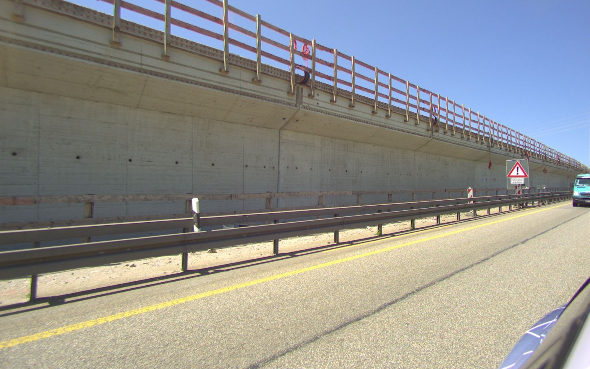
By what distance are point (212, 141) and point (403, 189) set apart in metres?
8.72

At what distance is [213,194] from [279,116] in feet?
13.0

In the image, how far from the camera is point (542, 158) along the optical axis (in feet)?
115

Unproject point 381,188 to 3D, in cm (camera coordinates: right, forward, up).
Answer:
(459, 1540, -35)

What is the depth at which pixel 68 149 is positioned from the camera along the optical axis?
7.11 m

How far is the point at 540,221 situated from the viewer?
1186 centimetres

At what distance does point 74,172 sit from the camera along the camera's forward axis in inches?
282

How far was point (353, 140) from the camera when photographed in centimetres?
1403

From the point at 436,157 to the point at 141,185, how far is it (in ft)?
57.7

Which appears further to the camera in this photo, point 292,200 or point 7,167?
point 292,200

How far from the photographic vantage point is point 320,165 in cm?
1258

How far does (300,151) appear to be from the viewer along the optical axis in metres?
11.8

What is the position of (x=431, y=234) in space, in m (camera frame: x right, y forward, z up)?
(4.19, 9.06, -1.52)

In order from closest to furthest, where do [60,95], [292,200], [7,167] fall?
[7,167] → [60,95] → [292,200]

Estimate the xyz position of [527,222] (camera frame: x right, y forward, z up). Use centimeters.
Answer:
(908, 1171, -153)

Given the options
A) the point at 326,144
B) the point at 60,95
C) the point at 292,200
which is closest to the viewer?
the point at 60,95

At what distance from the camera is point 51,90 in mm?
6857

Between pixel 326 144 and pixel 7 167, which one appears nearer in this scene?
pixel 7 167

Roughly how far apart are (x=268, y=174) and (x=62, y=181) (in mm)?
5861

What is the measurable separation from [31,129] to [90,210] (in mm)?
2077

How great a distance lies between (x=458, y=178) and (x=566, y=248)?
1580 centimetres

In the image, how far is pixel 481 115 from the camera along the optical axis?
21680 mm

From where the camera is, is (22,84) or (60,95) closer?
(22,84)
